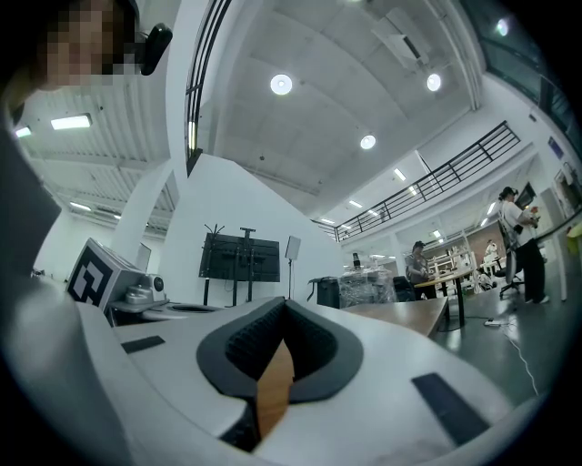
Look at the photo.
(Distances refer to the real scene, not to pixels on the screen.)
What's the straight distance from the point at (265, 162) over to the point at (228, 163)? Round it.
=> 282 centimeters
How far is the point at (399, 261) from where the picture was taken? Round it.
=> 337 centimeters
Let me check the distance from the point at (395, 209) to the point at (320, 236). Round it.
=> 320 centimeters
How far away does the point at (366, 137) sit from the point where this was shot? Round it.
=> 328 centimeters
farther from camera: the point at (265, 162) than the point at (320, 236)? Reply YES or NO.
=> YES
How far off is the point at (228, 163) from whoever took this picture? Round it.
=> 282 centimeters
